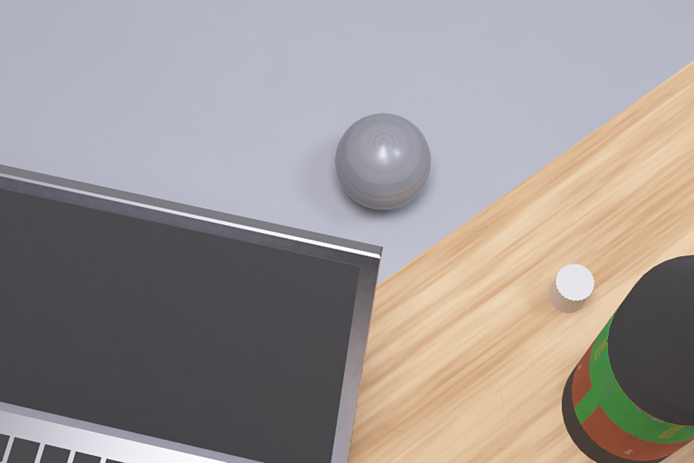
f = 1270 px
range offset the point at <456, 125> behind the point at <182, 218>: 21.7 cm
range offset the point at <635, 123> behind the point at <213, 211>: 21.5 cm
range offset the cap at <571, 288> behind the point at <23, 170>: 14.0 cm
the point at <241, 363> range from camera: 68.6 cm
line length the cap at <571, 288> to the ball at <382, 161>: 13.7 cm
the ball at <382, 161> depth (from camera): 76.5 cm
